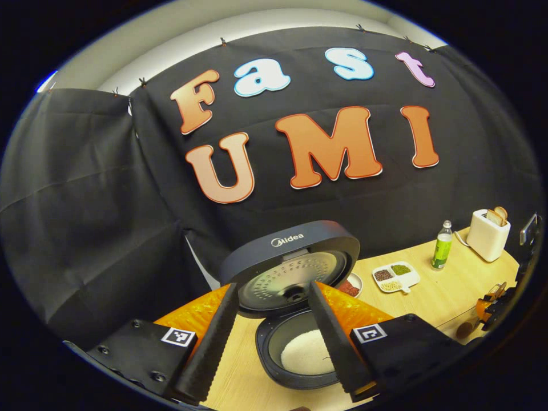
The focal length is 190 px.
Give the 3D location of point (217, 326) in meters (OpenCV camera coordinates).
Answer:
(-0.031, 0.079, 0.079)

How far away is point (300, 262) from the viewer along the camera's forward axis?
25.5cm

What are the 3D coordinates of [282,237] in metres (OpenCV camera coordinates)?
(0.011, 0.044, 0.213)

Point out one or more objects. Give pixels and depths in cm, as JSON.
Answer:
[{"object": "rice cooker", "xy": [295, 320], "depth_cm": 33.0}]

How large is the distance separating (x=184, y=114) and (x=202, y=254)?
937 millimetres

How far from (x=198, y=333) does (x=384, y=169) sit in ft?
2.412

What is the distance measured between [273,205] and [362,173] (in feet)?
1.296

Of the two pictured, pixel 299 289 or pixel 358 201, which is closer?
pixel 299 289

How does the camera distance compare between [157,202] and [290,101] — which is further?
[157,202]

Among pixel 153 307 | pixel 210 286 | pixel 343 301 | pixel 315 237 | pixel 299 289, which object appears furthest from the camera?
pixel 210 286

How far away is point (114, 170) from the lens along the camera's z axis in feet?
1.987

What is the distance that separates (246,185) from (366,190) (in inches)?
19.78

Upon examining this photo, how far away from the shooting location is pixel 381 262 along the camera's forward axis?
2.040ft

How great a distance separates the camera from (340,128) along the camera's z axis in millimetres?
586

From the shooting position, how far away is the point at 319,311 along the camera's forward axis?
0.106m

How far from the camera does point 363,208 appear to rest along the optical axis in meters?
0.660

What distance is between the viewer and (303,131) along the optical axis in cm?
62.7

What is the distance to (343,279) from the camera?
0.305 meters
